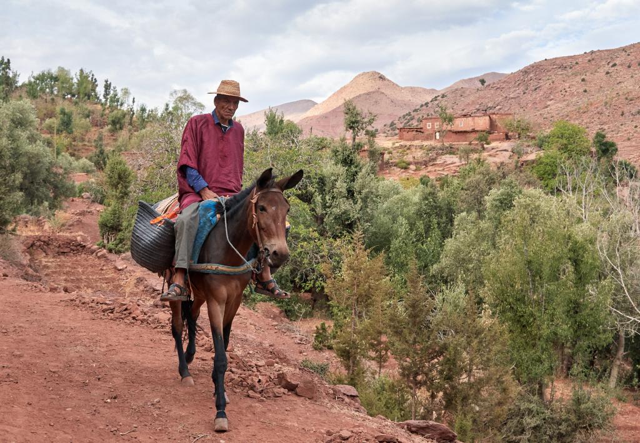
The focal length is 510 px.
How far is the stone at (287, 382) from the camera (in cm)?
657.4
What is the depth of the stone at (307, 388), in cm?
659.6
